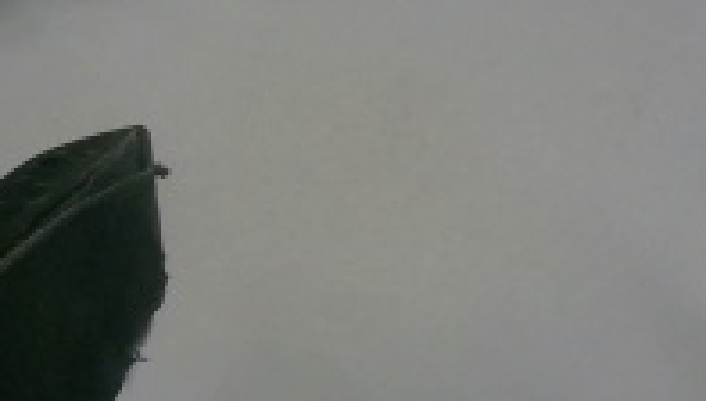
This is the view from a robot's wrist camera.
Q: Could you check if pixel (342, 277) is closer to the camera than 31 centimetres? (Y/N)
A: Y
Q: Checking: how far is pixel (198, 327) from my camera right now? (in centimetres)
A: Roughly 20.3 centimetres from the viewpoint.
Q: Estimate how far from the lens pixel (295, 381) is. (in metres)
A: Around 0.188 metres.
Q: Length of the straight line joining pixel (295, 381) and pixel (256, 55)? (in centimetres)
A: That's roughly 14.4 centimetres.
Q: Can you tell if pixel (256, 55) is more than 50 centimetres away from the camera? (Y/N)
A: N
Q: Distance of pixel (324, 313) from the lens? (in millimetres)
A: It's roughly 201 millimetres from the lens.
